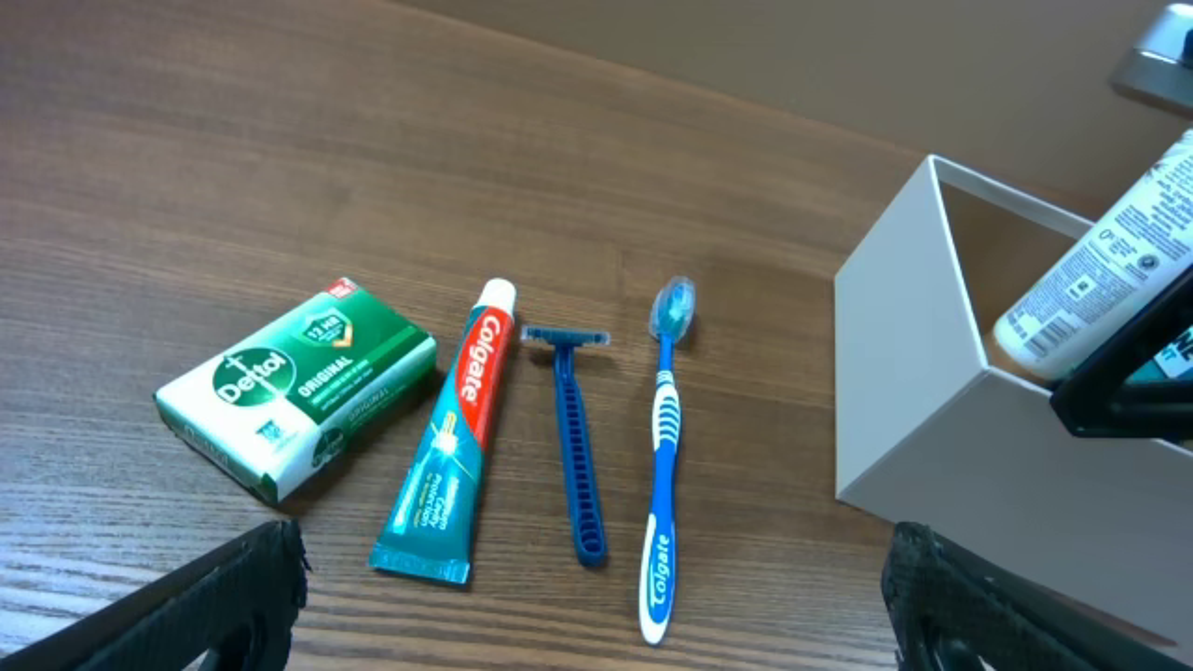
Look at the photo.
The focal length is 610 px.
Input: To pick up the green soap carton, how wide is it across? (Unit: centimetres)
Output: about 5 cm
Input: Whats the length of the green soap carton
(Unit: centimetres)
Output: about 9 cm
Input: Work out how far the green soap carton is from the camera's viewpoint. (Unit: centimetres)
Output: about 21 cm
